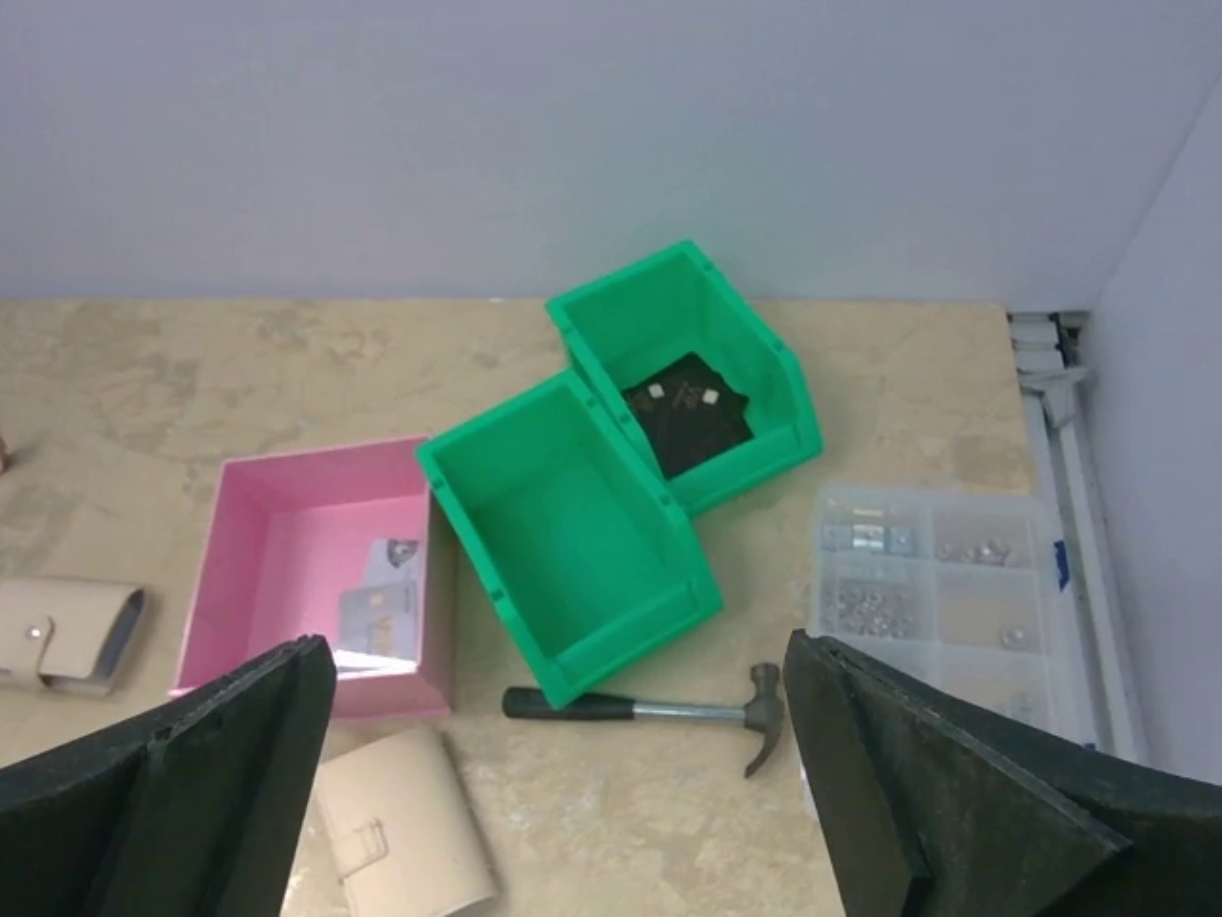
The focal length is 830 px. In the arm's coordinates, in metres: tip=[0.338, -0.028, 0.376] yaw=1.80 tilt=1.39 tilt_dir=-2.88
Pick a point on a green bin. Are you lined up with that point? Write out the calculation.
Green bin: at (577, 535)
Going straight down, the gripper lands: below the picture
Gap right in the picture ~ -0.045 m
Gap up in the picture ~ 0.256 m
Picture right, in the arm's axes = (cos(yaw), sin(yaw)) = (cos(1.80), sin(1.80)) = (-0.227, 0.974)
Picture up, in the arm's axes = (-sin(yaw), cos(yaw)) = (-0.974, -0.227)
Move = gap right * picture right + gap up * picture up = -0.045 * (-0.227, 0.974) + 0.256 * (-0.974, -0.227) = (-0.239, -0.102) m
Goal = tip + move = (0.338, -0.028) + (-0.239, -0.102) = (0.099, -0.130) m
Distance to move = sqrt((-0.239)**2 + (-0.102)**2) = 0.260 m
Lined up (within 0.02 m)? 0.260 >= 0.02, so no
